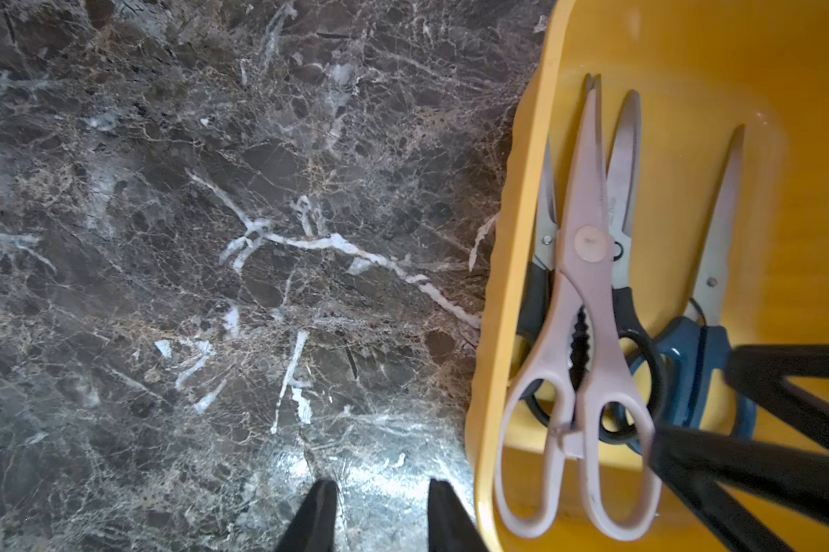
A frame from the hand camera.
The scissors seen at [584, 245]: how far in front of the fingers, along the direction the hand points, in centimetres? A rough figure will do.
Still 9 cm.
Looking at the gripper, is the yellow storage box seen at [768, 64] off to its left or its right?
That's right.
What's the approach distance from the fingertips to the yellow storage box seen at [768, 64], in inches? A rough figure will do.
Close to 5 in.
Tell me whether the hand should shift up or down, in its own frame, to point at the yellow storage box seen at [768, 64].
It's up in the gripper's frame.
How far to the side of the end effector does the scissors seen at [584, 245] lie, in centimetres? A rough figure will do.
Estimate: 9 cm right.
